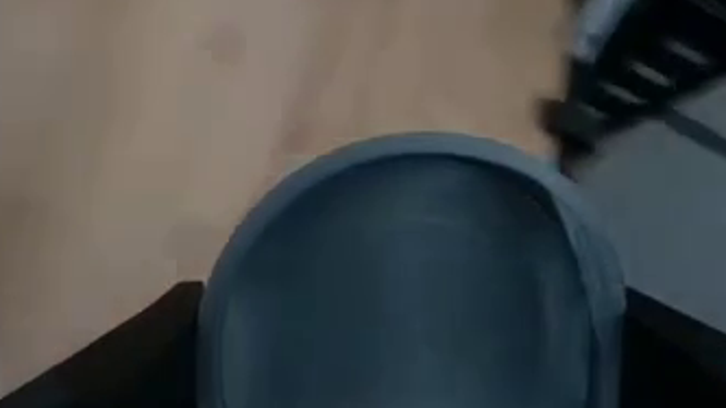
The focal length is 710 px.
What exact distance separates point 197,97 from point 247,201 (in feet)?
0.229

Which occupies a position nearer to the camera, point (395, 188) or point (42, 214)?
point (395, 188)

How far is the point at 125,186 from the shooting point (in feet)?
1.261

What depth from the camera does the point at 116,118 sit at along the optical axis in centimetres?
39.4

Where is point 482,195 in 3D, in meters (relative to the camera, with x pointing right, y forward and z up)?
(0.018, 0.105, 0.001)

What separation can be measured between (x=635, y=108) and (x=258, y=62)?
0.492 m

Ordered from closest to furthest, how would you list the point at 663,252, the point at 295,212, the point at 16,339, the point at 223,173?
1. the point at 295,212
2. the point at 16,339
3. the point at 223,173
4. the point at 663,252

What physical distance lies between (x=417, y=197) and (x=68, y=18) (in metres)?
0.358

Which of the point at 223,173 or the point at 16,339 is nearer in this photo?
the point at 16,339

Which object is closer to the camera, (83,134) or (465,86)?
(83,134)

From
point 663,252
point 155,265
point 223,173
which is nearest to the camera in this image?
point 155,265

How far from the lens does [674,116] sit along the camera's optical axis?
1.892 m

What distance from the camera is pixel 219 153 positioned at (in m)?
0.415

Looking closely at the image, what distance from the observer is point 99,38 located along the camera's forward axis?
1.323 feet

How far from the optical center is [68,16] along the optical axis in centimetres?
39.9

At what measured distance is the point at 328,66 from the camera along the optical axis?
1.532 feet

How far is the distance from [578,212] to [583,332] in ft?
0.065

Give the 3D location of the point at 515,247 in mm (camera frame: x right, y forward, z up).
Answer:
(23, 107, -7)

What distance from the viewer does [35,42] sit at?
0.387 m

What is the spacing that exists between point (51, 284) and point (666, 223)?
1.663 metres

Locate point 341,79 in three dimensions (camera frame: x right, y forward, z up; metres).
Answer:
(-0.015, 0.469, 0.082)

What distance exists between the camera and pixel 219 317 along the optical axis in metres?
0.097

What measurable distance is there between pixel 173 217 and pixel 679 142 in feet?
5.746
